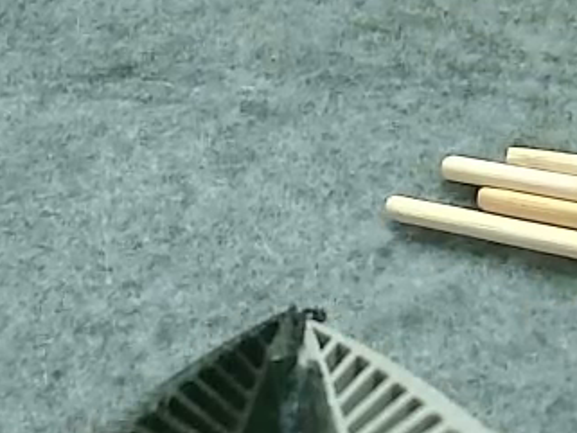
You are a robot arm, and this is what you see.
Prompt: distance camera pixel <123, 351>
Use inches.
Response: Around 7.4 inches.

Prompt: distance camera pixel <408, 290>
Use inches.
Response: Around 6.9 inches.

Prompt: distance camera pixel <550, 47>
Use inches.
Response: Around 7.5 inches.

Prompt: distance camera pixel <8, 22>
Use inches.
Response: Around 9.6 inches.

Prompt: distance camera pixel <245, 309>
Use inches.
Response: Around 7.2 inches.

